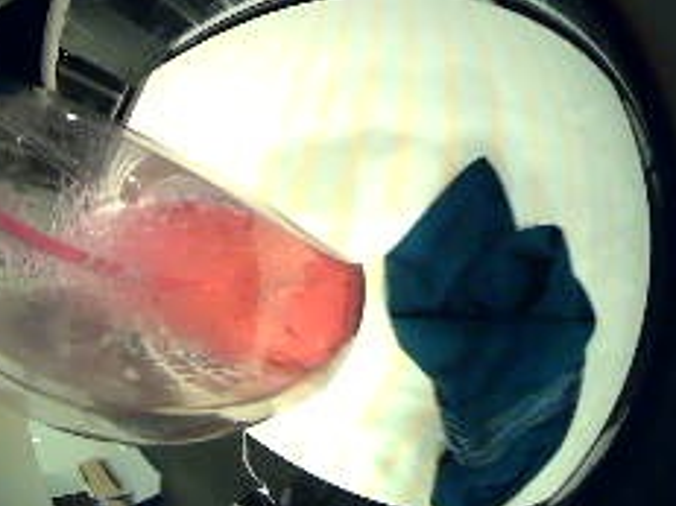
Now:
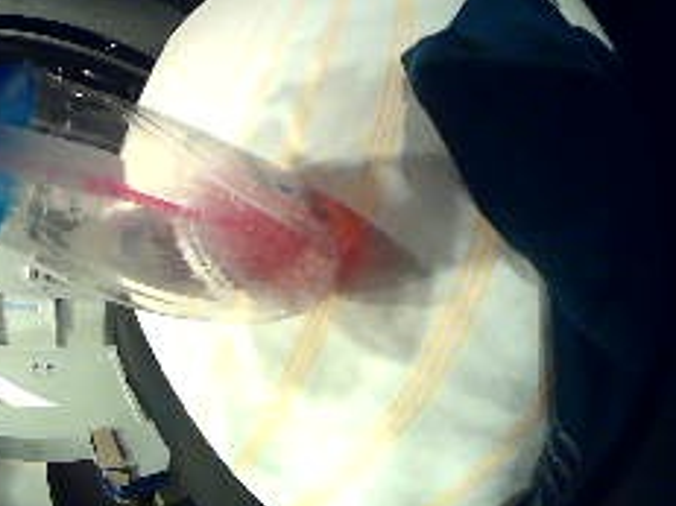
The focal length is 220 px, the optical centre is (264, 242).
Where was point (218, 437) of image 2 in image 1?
[278, 438]
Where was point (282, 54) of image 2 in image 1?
[307, 198]
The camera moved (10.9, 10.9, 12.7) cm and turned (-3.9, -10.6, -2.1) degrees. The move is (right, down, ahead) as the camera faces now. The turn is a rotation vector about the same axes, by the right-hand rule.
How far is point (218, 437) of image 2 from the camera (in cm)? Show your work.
Same point in image 1: (278, 438)
Lens distortion: too large to triangulate
Depth by eye ≈ 16.7 cm
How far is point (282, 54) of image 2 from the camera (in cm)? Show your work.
Same point in image 1: (307, 198)
Lens distortion: too large to triangulate
Depth by eye ≈ 18.3 cm
